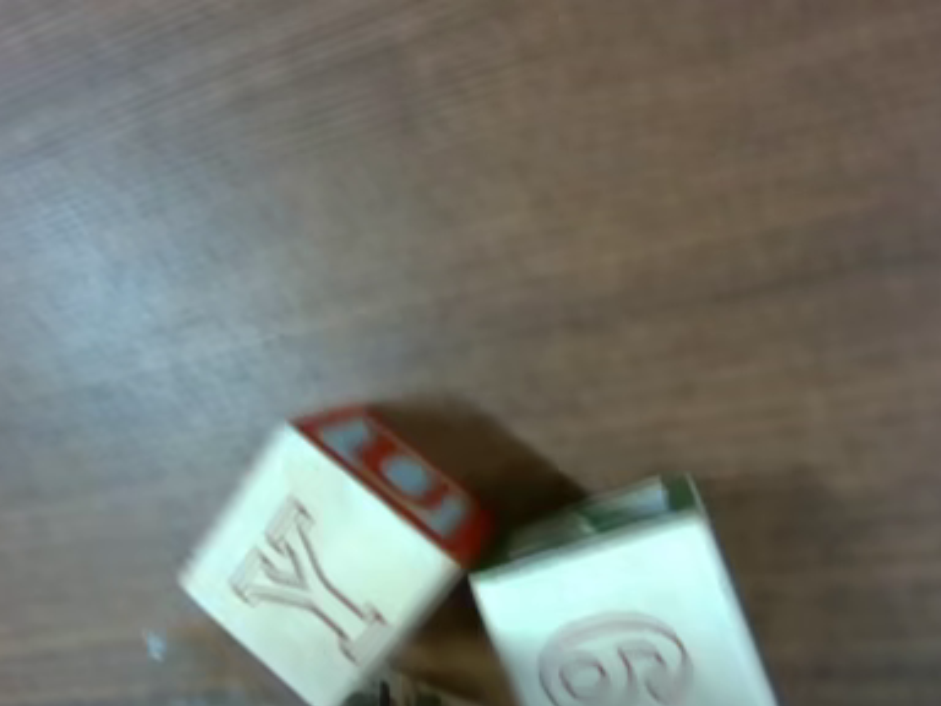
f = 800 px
Does the numbered cube at pixel (339, 547) fit in 20 millimeters of space side to side? Return a boolean.
Answer: false
At what distance from the camera does the numbered cube at pixel (339, 547) appear?
Answer: roughly 105 millimeters
